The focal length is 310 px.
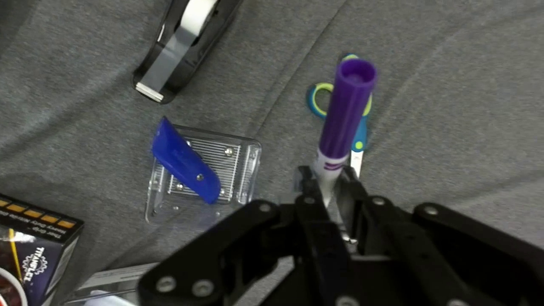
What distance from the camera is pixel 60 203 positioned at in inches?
13.95

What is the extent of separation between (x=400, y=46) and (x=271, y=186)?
0.807 ft

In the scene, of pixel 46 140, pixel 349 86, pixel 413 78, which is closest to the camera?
pixel 349 86

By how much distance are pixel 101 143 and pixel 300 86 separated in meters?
0.24

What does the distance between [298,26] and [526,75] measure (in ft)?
1.11

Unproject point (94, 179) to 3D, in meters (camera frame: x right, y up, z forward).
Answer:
(-0.203, -0.028, 0.357)

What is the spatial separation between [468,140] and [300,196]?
0.41 m

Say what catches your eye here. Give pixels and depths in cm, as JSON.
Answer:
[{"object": "container", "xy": [252, 170], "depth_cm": 33.1}, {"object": "marker", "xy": [343, 119], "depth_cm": 12.2}]

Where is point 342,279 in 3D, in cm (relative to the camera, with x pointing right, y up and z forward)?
(1.7, -3.0, 7.5)

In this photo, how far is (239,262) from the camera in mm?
101

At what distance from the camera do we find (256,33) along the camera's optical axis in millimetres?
367

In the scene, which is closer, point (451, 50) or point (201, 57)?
point (201, 57)

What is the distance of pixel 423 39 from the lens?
0.41 meters

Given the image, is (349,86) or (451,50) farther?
(451,50)

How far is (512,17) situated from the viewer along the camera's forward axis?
0.42m

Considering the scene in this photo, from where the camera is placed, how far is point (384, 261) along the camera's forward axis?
9.5 centimetres

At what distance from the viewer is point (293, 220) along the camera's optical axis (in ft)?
0.40

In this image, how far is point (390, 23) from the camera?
39.6 cm
